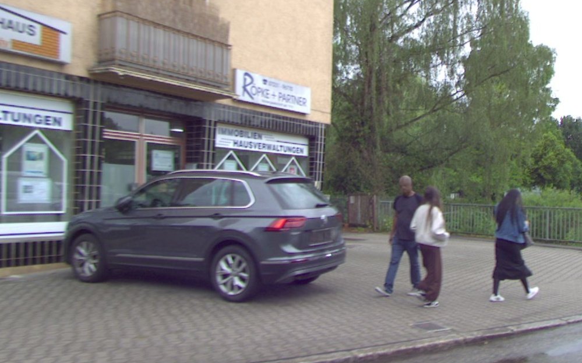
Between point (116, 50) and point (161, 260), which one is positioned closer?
point (161, 260)

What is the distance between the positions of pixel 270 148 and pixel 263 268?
24.0ft

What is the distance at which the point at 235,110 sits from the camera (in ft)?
42.8

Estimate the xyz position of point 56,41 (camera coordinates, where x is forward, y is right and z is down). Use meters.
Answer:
(9.82, -3.68, -2.16)

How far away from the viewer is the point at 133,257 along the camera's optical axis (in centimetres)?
839

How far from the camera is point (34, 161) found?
10045 mm

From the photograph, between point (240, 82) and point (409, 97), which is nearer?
point (240, 82)

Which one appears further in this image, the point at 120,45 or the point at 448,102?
the point at 448,102

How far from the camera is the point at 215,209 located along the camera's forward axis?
7.72 metres

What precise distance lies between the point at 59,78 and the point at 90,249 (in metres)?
2.94

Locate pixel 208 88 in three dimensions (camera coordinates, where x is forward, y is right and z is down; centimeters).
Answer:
(1155, -156, -173)

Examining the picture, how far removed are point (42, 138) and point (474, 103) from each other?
19.6 meters

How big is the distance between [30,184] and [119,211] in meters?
2.27

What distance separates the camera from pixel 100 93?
1061 centimetres

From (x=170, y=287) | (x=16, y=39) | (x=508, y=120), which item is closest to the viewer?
(x=170, y=287)

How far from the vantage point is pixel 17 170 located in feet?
33.6

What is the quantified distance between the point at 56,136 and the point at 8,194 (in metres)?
1.42

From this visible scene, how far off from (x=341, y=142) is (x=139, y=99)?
53.6 ft

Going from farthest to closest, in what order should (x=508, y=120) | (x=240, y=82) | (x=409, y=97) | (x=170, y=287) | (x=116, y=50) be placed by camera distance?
(x=409, y=97)
(x=508, y=120)
(x=240, y=82)
(x=116, y=50)
(x=170, y=287)

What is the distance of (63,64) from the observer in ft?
33.0

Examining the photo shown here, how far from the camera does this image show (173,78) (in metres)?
11.0

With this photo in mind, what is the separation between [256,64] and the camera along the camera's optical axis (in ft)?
44.2

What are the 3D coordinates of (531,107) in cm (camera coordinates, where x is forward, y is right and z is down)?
(2676, 1161, -348)
